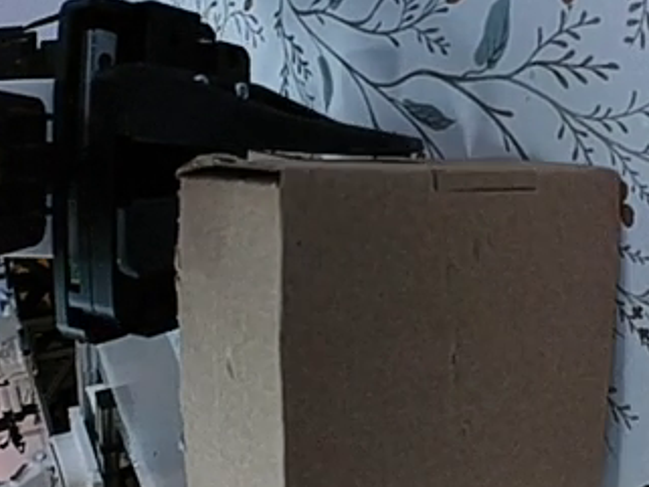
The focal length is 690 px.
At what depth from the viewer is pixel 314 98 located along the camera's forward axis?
30.8 centimetres

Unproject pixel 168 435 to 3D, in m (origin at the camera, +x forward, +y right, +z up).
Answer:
(0.706, -0.167, -0.204)

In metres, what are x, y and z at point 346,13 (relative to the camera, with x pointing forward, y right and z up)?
(0.274, 0.008, 0.095)

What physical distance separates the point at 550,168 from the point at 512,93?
5.3 centimetres

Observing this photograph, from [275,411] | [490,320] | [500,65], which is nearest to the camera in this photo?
[275,411]

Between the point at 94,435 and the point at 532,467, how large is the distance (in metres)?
1.044

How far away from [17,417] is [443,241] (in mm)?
4129

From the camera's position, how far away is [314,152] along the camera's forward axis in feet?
0.584

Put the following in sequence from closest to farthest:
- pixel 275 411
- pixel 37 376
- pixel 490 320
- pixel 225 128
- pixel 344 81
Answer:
pixel 275 411 < pixel 490 320 < pixel 225 128 < pixel 344 81 < pixel 37 376

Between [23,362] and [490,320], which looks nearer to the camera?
[490,320]

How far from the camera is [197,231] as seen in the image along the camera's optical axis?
15.4cm

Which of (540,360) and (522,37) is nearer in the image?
(540,360)

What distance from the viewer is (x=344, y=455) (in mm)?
135

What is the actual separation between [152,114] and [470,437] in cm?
11.4

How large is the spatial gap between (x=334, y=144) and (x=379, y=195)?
0.052 metres

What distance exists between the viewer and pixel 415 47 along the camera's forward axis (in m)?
0.239

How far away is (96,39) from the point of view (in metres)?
0.190

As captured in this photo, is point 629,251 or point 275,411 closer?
point 275,411

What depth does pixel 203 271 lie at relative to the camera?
0.153 meters

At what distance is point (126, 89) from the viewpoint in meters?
0.178

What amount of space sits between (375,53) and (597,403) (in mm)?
156

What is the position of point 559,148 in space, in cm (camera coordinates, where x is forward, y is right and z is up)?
(19.1, 6.8, 2.7)

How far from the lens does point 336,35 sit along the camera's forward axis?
28.3cm
